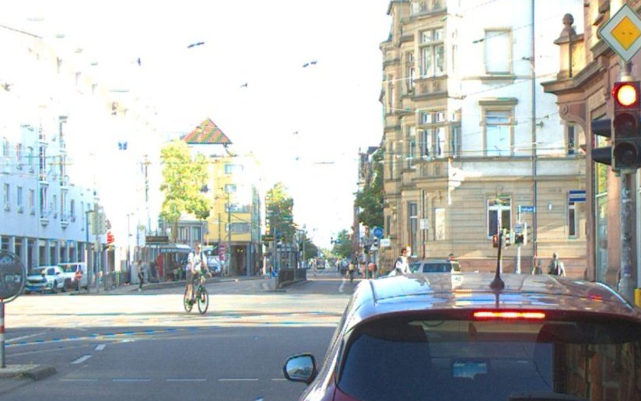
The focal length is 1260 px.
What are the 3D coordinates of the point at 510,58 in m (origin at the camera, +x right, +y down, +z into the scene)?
(9.49, -6.73, 62.52)

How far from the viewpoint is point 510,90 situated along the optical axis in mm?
62436

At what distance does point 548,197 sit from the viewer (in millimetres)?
61826

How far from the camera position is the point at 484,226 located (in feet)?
205

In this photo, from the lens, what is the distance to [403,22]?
256 feet

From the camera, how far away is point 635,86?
18971mm

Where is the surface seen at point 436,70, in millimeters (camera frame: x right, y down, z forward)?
(5844, -6194, 63151)

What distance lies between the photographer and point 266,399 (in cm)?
1436

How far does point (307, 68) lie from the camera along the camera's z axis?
2831 centimetres

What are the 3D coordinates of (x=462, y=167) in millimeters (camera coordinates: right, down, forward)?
(7101, -1563, 62627)

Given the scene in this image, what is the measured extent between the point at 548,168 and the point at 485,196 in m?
3.45

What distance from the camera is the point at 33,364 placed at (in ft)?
62.1

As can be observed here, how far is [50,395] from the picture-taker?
48.2ft

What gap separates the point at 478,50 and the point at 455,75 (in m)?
1.65
